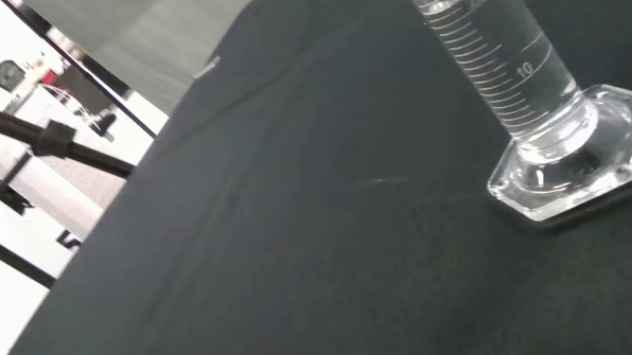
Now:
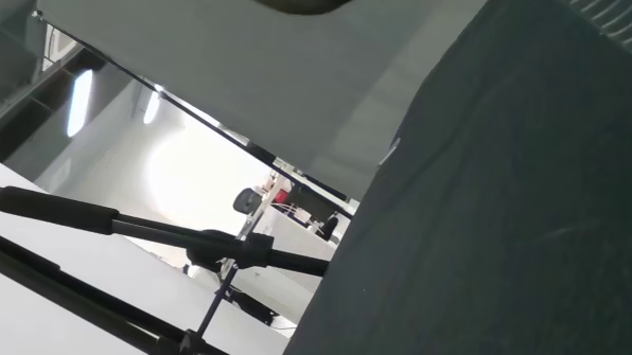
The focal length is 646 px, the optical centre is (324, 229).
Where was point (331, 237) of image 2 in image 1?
[105, 134]
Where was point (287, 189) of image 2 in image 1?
[57, 70]
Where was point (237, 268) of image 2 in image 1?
[32, 155]
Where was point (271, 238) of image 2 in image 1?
[73, 130]
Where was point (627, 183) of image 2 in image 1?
[429, 152]
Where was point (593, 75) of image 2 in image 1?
[412, 56]
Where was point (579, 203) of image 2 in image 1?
[392, 160]
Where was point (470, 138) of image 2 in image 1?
[297, 78]
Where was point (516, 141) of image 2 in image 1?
[342, 94]
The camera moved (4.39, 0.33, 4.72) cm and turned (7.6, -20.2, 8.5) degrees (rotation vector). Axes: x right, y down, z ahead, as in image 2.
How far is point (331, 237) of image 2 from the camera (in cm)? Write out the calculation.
Same point in image 1: (105, 134)
Lens distortion: small
Corrected for the turn = (105, 134) rotated by (-7.6, 20.2, -8.5) degrees = (336, 239)
Shift in x = 336 − 331 = 5 px, too small to triangulate
Estimated depth ≈ 341.4 cm
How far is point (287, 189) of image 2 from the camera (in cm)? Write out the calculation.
Same point in image 1: (57, 70)
Lens distortion: small
Corrected for the turn = (57, 70) rotated by (-7.6, 20.2, -8.5) degrees = (289, 189)
Shift in x = 289 − 287 = 2 px, too small to triangulate
Estimated depth ≈ 662.2 cm
